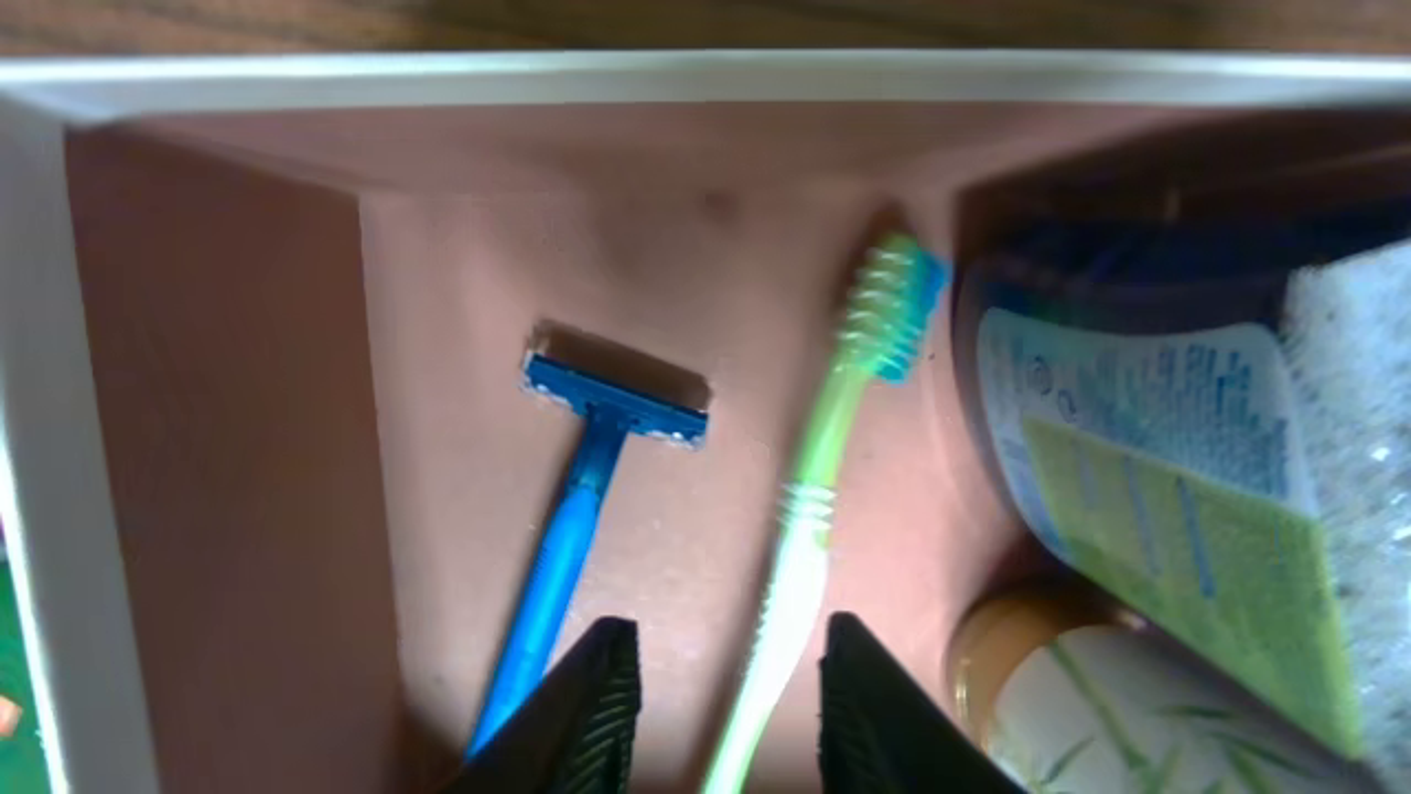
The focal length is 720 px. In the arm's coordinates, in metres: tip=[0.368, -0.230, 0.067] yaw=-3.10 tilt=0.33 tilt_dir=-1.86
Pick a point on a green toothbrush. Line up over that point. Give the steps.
Green toothbrush: pixel (905, 276)
Going straight down, the gripper lands at: (670, 496)
Gap right in the picture ≈ 0.052 m
Gap up in the picture ≈ 0.051 m
Picture right, in the arm's axes = (cos(yaw), sin(yaw)) = (cos(-3.10), sin(-3.10)) = (-0.999, -0.042)
Picture up, in the arm's axes = (-sin(yaw), cos(yaw)) = (0.042, -0.999)
Move = gap right * picture right + gap up * picture up = 0.052 * (-0.999, -0.042) + 0.051 * (0.042, -0.999) = (-0.050, -0.053) m
Target = tip + move = (0.368, -0.230) + (-0.050, -0.053) = (0.318, -0.283) m
Length of the move = sqrt((-0.050)^2 + (-0.053)^2) = 0.073 m
Lined up to begin with (within 0.02 m)? 0.073 >= 0.02, so no
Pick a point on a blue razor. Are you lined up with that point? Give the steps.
Blue razor: pixel (620, 411)
Going straight down, the gripper lands at: (670, 496)
Gap right in the picture ≈ -0.012 m
Gap up in the picture ≈ 0.022 m
Picture right, in the arm's axes = (cos(yaw), sin(yaw)) = (cos(-3.10), sin(-3.10)) = (-0.999, -0.042)
Picture up, in the arm's axes = (-sin(yaw), cos(yaw)) = (0.042, -0.999)
Move = gap right * picture right + gap up * picture up = -0.012 * (-0.999, -0.042) + 0.022 * (0.042, -0.999) = (0.013, -0.021) m
Target = tip + move = (0.368, -0.230) + (0.013, -0.021) = (0.381, -0.251) m
Length of the move = sqrt(0.013^2 + (-0.021)^2) = 0.025 m
Lined up (within 0.02 m)? 0.025 >= 0.02, so no
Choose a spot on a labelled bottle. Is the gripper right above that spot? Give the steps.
Labelled bottle: pixel (1094, 709)
Going straight down, the gripper lands at: (670, 496)
Gap right in the picture ≈ 0.078 m
Gap up in the picture ≈ -0.031 m
Picture right, in the arm's axes = (cos(yaw), sin(yaw)) = (cos(-3.10), sin(-3.10)) = (-0.999, -0.042)
Picture up, in the arm's axes = (-sin(yaw), cos(yaw)) = (0.042, -0.999)
Move = gap right * picture right + gap up * picture up = 0.078 * (-0.999, -0.042) + (-0.031) * (0.042, -0.999) = (-0.079, 0.028) m
Target = tip + move = (0.368, -0.230) + (-0.079, 0.028) = (0.289, -0.202) m
Length of the move = sqrt((-0.079)^2 + 0.028^2) = 0.084 m
Lined up (within 0.02 m)? 0.084 >= 0.02, so no
